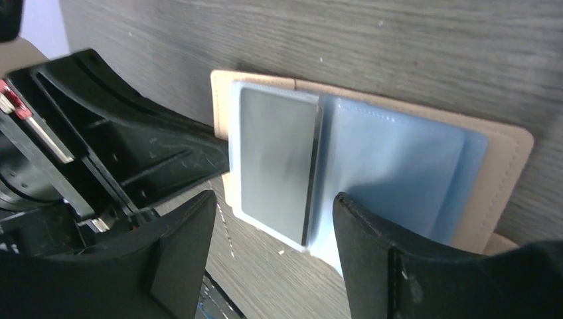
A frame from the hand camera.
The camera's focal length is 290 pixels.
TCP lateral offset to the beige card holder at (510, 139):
right by 8.1 centimetres
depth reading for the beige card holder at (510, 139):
9.5 centimetres
